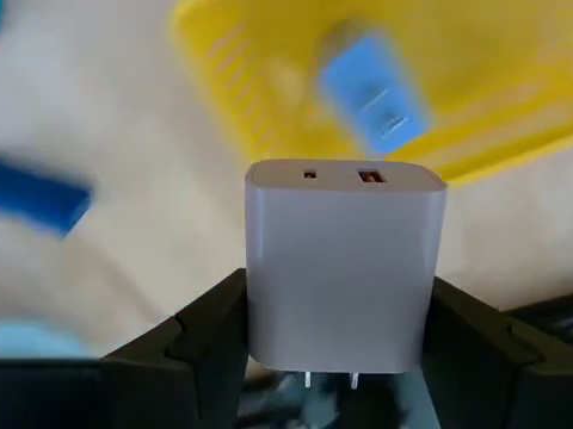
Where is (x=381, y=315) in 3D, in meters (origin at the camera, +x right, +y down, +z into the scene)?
(0.020, 0.022, 0.082)

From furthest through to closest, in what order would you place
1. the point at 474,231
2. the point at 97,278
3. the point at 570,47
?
1. the point at 97,278
2. the point at 474,231
3. the point at 570,47

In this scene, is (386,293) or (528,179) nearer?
(386,293)

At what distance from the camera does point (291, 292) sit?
8.2 cm

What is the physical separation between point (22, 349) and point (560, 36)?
1.450ft

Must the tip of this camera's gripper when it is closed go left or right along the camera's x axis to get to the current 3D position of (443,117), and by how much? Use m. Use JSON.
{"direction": "right", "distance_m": 0.077}

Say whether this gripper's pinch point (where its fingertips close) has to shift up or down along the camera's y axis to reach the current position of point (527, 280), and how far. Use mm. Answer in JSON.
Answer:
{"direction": "down", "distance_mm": 29}

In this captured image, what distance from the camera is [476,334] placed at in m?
0.070

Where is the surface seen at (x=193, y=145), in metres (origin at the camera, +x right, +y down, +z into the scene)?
(-0.054, -0.040, 0.229)

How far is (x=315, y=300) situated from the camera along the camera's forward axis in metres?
0.082

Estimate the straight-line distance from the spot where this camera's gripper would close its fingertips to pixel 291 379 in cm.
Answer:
25.6

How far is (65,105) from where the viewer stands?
21.7cm

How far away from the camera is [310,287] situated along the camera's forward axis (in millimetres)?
81

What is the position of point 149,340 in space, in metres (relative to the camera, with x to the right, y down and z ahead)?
(-0.023, 0.021, 0.065)

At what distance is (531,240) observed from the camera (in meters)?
0.263

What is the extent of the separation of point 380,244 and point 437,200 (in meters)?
0.014

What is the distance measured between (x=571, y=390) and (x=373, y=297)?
38 mm

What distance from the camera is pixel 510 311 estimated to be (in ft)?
0.971

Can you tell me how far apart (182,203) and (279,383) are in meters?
0.190

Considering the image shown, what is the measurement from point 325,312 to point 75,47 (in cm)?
19.7

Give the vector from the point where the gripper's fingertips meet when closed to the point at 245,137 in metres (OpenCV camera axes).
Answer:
(-0.036, -0.065, 0.117)

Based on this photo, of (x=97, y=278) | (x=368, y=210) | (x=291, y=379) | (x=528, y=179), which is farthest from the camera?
(x=291, y=379)

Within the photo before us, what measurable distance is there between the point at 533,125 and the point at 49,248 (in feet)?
1.062

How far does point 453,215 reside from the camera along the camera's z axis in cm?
25.3

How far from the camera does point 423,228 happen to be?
77mm

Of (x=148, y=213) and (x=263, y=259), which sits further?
(x=148, y=213)

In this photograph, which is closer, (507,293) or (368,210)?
(368,210)
